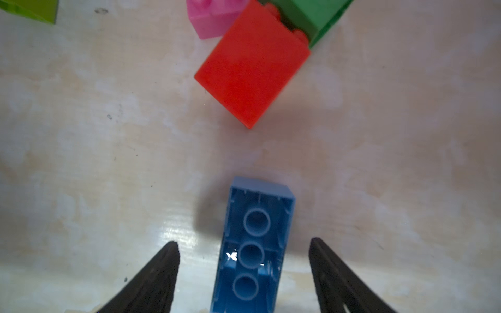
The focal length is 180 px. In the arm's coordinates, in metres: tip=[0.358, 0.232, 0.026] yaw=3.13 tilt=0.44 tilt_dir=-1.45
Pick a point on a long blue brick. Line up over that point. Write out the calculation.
Long blue brick: pixel (257, 225)
Where the gripper would land: (245, 250)
Gap right in the image ≈ 0.007 m
Gap up in the image ≈ 0.014 m
Image right, in the arm's axes = (cos(yaw), sin(yaw)) = (cos(3.13), sin(3.13)) = (-1.000, 0.012)
Image up, in the arm's axes = (-sin(yaw), cos(yaw)) = (-0.012, -1.000)
Move = gap right × image right + gap up × image up = 0.007 × (-1.000, 0.012) + 0.014 × (-0.012, -1.000) = (-0.007, -0.014) m
Goal = tip + move = (0.358, 0.232) + (-0.007, -0.014) = (0.351, 0.218) m
Distance to move = √((-0.007)² + (-0.014)²) = 0.016 m
Lined up to begin with (within 0.02 m)? 0.016 < 0.02, so yes
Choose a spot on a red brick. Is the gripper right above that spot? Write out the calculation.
Red brick: pixel (252, 67)
Where the gripper would land: (245, 250)
Gap right in the image ≈ 0.004 m
Gap up in the image ≈ 0.083 m
Image right, in the arm's axes = (cos(yaw), sin(yaw)) = (cos(3.13), sin(3.13)) = (-1.000, 0.012)
Image up, in the arm's axes = (-sin(yaw), cos(yaw)) = (-0.012, -1.000)
Move = gap right × image right + gap up × image up = 0.004 × (-1.000, 0.012) + 0.083 × (-0.012, -1.000) = (-0.005, -0.083) m
Goal = tip + move = (0.358, 0.232) + (-0.005, -0.083) = (0.353, 0.149) m
Distance to move = √((-0.005)² + (-0.083)²) = 0.083 m
Lined up (within 0.02 m)? 0.083 ≥ 0.02, so no
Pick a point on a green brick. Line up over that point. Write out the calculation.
Green brick: pixel (314, 16)
Where the gripper would land: (245, 250)
Gap right in the image ≈ 0.029 m
Gap up in the image ≈ 0.101 m
Image right, in the arm's axes = (cos(yaw), sin(yaw)) = (cos(3.13), sin(3.13)) = (-1.000, 0.012)
Image up, in the arm's axes = (-sin(yaw), cos(yaw)) = (-0.012, -1.000)
Move = gap right × image right + gap up × image up = 0.029 × (-1.000, 0.012) + 0.101 × (-0.012, -1.000) = (-0.030, -0.101) m
Goal = tip + move = (0.358, 0.232) + (-0.030, -0.101) = (0.328, 0.131) m
Distance to move = √((-0.030)² + (-0.101)²) = 0.105 m
Lined up to begin with (within 0.02 m)? 0.105 ≥ 0.02, so no
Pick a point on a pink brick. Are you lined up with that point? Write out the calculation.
Pink brick: pixel (214, 18)
Where the gripper would land: (245, 250)
Gap right in the image ≈ -0.015 m
Gap up in the image ≈ 0.111 m
Image right, in the arm's axes = (cos(yaw), sin(yaw)) = (cos(3.13), sin(3.13)) = (-1.000, 0.012)
Image up, in the arm's axes = (-sin(yaw), cos(yaw)) = (-0.012, -1.000)
Move = gap right × image right + gap up × image up = -0.015 × (-1.000, 0.012) + 0.111 × (-0.012, -1.000) = (0.014, -0.111) m
Goal = tip + move = (0.358, 0.232) + (0.014, -0.111) = (0.372, 0.121) m
Distance to move = √(0.014² + (-0.111)²) = 0.112 m
Lined up (within 0.02 m)? 0.112 ≥ 0.02, so no
